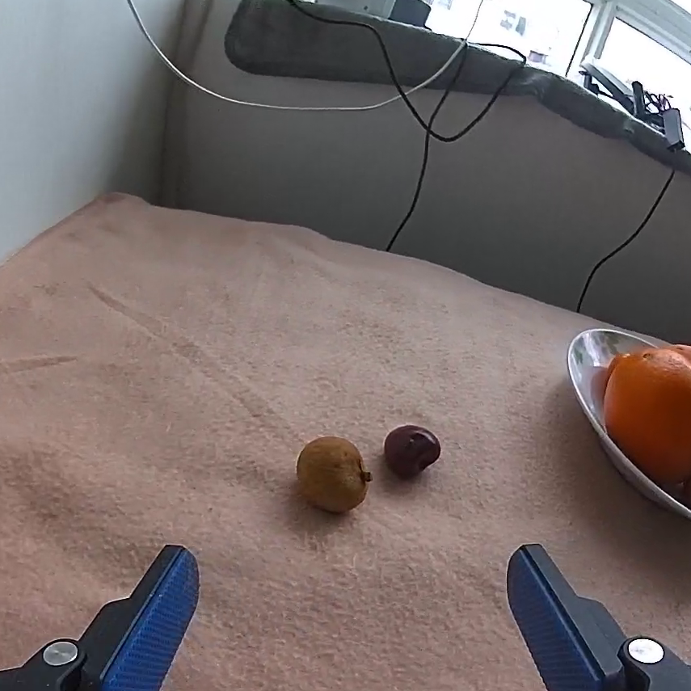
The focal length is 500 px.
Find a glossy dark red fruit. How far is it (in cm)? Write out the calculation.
Location: (410, 450)
Edge pixels: (387, 467), (431, 431)
Span in the image = √((431 − 387)² + (467 − 431)²) = 57 px
Physical span ≈ 2.5 cm
Depth = focal length × physical span ÷ span in the image = 500 × 2.5 ÷ 57 = 21.9 cm
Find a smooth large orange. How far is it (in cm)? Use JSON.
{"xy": [658, 416], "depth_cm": 21.5}
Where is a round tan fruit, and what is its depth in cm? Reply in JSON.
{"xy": [331, 473], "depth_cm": 18.5}
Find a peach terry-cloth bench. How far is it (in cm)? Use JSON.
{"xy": [121, 384], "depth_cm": 21.3}
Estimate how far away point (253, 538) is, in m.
0.174
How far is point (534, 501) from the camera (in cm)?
22.8
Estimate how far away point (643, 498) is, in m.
0.247
